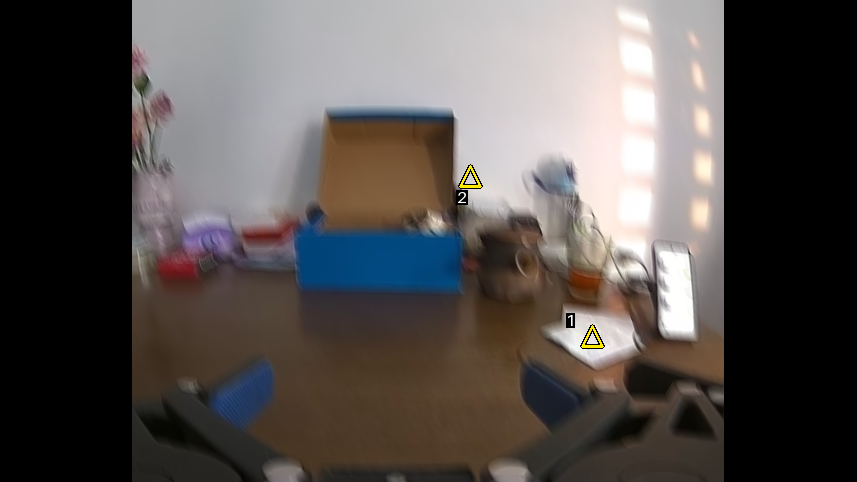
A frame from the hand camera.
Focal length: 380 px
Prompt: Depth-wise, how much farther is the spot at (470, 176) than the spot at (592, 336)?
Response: 0.495 meters

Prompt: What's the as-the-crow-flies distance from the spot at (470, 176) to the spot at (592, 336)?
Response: 0.591 meters

